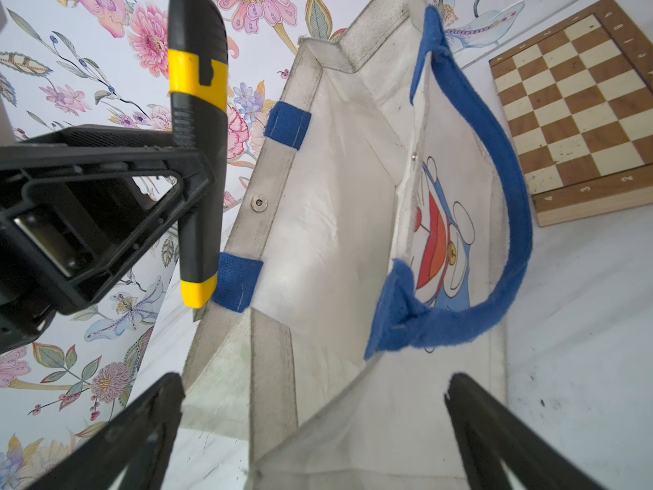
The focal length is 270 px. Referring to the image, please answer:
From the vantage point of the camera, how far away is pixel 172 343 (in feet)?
2.160

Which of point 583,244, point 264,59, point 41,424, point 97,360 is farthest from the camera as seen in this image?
point 97,360

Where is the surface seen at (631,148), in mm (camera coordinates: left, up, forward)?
(-263, 78, 247)

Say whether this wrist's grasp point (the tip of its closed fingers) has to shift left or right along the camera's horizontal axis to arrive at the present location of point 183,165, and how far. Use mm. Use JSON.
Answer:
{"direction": "left", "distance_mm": 63}

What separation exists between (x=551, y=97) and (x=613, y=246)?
160 mm

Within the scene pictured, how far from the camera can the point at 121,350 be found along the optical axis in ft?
2.425

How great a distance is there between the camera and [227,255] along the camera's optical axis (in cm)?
21.6

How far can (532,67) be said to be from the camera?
0.337 metres

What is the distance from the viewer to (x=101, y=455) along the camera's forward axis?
62mm

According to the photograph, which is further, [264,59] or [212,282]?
[264,59]

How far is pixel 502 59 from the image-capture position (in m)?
0.371

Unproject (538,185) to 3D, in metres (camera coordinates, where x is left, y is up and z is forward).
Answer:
(-0.210, 0.056, 0.281)

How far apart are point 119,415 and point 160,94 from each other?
2.200 feet

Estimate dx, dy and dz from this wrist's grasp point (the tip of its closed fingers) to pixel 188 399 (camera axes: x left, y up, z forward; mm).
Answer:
(77, -37, 63)

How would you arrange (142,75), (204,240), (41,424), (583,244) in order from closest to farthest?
(204,240)
(583,244)
(142,75)
(41,424)

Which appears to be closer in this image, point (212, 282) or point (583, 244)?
point (212, 282)

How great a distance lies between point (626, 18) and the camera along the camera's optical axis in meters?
0.292

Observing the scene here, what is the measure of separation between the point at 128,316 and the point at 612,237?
3.279 feet

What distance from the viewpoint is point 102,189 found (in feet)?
0.402

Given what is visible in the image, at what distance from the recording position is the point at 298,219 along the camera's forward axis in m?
0.252

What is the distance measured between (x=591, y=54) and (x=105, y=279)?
0.471m

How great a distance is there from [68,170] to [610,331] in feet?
1.206

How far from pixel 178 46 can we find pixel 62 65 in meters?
0.691

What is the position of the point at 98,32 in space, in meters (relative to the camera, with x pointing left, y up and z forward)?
(0.423, 0.366, 0.472)

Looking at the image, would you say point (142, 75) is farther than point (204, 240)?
Yes

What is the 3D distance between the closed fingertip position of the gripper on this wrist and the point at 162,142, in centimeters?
12.3

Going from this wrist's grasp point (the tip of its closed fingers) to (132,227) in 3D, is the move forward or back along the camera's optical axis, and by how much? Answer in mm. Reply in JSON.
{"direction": "forward", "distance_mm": 34}
